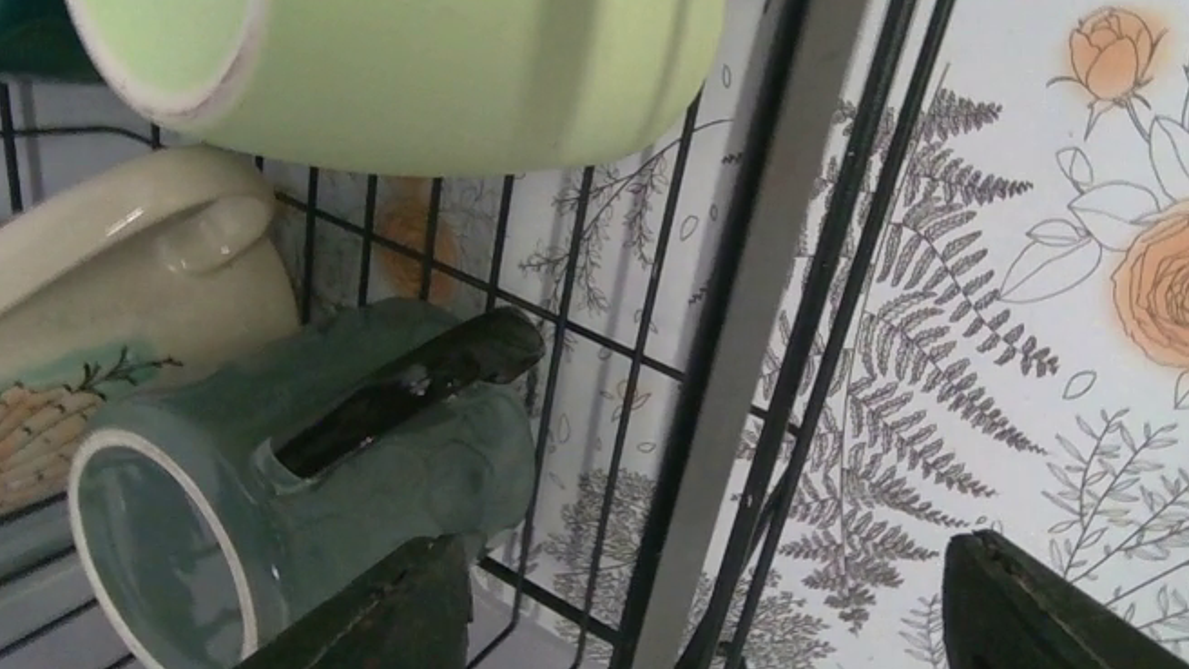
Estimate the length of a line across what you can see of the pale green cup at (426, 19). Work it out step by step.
True size: about 11.8 cm
Endpoints: (73, 19), (722, 19)
Size in pixels = 722 - 73 = 649 px
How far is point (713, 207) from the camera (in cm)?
21.8
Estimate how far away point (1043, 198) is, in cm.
18.3
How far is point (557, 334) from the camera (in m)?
0.255
